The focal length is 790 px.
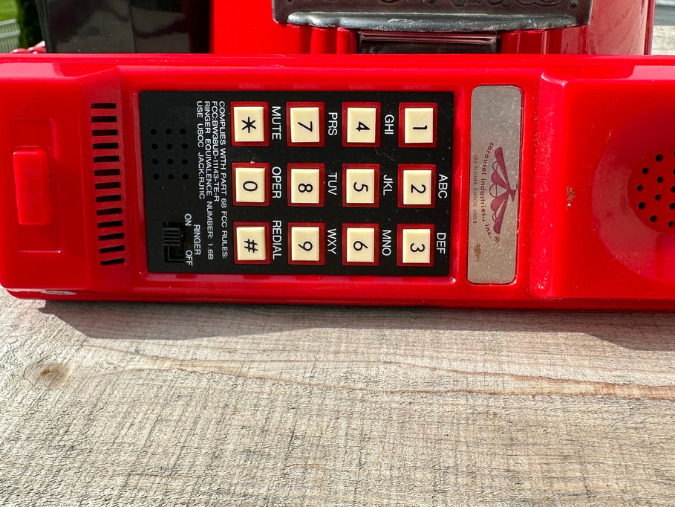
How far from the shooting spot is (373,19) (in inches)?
19.9

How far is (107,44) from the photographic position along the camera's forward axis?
2.04ft

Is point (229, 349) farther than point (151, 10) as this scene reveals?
No

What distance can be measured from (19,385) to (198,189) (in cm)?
15

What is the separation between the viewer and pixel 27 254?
512 mm

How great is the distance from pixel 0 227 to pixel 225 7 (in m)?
0.22

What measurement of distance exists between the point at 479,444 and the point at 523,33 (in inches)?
11.1

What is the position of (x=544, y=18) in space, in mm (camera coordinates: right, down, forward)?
(135, -153, 497)

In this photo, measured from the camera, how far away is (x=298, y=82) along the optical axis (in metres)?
0.48

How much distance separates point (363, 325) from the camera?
1.65ft

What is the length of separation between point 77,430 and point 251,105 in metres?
0.21

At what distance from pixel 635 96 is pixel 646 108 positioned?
1 centimetres

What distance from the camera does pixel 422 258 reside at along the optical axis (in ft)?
1.64

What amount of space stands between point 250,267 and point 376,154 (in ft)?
0.36

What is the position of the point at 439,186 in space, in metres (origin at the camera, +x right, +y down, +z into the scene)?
(0.06, -0.04, 0.49)

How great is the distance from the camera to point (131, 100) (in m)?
0.50

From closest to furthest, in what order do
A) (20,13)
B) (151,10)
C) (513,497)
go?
(513,497)
(151,10)
(20,13)

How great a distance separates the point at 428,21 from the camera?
0.50 metres

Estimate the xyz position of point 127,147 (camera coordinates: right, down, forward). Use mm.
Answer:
(-133, -68, 504)

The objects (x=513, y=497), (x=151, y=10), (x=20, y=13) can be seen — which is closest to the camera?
(x=513, y=497)

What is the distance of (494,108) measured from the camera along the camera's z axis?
47cm

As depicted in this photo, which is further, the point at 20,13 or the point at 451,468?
the point at 20,13
